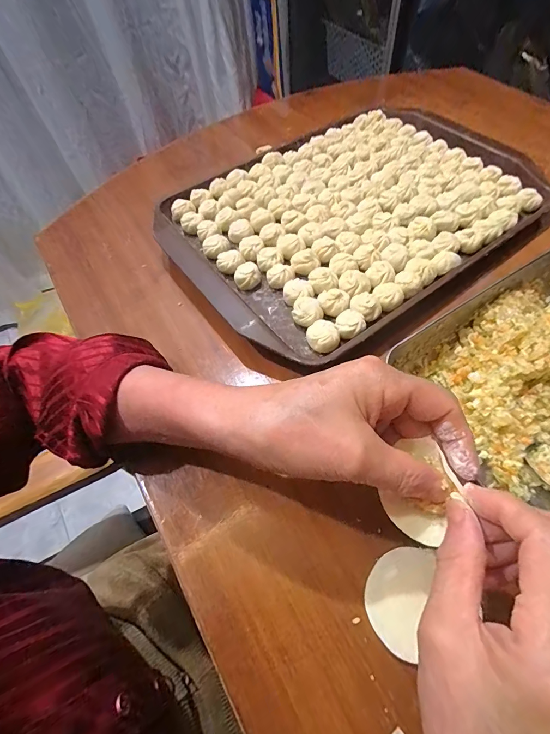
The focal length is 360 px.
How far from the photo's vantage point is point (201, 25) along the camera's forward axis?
1238 mm

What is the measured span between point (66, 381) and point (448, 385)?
11.58 inches

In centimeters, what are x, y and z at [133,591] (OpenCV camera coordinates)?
(-17.6, 27.9, 46.9)

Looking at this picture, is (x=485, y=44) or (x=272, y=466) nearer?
(x=272, y=466)

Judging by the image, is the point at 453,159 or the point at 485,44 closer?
the point at 453,159

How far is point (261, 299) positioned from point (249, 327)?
2.24 inches

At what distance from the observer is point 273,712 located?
21.6 cm

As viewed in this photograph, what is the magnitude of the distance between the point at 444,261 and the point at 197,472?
30.0cm

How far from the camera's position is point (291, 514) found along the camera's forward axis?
0.873ft

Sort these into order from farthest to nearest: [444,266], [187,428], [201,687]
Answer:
[201,687] → [444,266] → [187,428]

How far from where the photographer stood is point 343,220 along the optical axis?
0.393m

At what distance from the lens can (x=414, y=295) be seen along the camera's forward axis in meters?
0.333

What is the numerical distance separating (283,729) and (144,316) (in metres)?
0.336

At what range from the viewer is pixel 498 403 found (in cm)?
27.1

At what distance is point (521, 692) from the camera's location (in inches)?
5.05

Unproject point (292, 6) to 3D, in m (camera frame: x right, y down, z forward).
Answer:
(0.058, -1.149, 1.124)

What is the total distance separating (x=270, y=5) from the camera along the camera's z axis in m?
1.105

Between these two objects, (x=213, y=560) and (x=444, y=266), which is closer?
(x=213, y=560)

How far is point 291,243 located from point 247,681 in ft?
1.170

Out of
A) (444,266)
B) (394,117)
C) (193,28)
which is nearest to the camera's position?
(444,266)

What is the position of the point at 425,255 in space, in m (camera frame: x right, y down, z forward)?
(0.152, -0.113, 0.360)

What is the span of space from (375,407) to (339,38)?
1.387 meters

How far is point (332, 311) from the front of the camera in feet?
1.094
